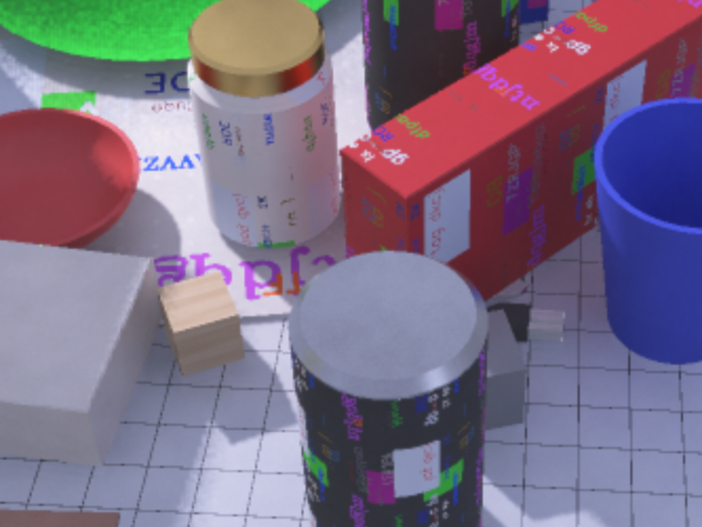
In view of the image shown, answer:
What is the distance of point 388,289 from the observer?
19.75 inches

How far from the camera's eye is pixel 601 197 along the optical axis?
23.25 inches

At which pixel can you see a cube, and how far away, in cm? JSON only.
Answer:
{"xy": [201, 323], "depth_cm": 62.1}

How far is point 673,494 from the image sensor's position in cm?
58.5

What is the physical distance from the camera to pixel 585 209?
0.675 m

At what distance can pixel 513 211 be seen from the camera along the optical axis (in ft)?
2.082

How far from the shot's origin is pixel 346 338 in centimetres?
48.7

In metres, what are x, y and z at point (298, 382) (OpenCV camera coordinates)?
(-0.017, 0.039, 0.499)

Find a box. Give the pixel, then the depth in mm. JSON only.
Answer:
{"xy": [523, 135], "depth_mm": 609}

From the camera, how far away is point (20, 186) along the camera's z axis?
0.720 m

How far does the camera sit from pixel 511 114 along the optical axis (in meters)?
0.610

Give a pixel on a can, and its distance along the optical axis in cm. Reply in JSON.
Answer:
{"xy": [391, 418], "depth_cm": 48.1}

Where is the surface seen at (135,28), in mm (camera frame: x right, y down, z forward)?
(-111, -122, 802)
